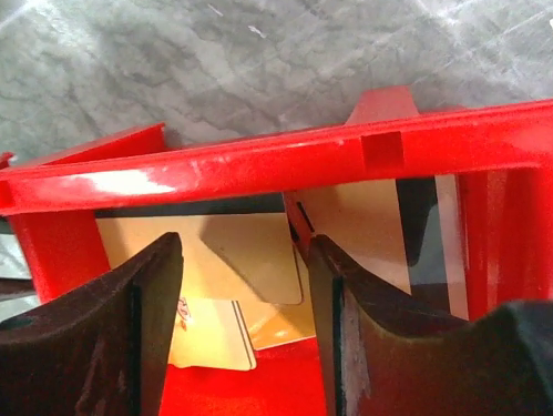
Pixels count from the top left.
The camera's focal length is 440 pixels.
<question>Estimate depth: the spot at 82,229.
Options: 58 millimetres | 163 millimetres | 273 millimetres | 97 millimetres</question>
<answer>163 millimetres</answer>
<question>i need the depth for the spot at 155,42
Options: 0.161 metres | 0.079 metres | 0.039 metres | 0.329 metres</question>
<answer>0.161 metres</answer>
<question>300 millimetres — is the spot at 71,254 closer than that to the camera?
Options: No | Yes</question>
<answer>Yes</answer>
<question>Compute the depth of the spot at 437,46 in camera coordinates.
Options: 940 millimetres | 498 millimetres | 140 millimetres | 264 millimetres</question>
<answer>140 millimetres</answer>
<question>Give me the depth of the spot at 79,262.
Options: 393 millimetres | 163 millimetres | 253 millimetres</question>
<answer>163 millimetres</answer>
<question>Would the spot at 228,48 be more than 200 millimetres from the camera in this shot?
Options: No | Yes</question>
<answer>No</answer>
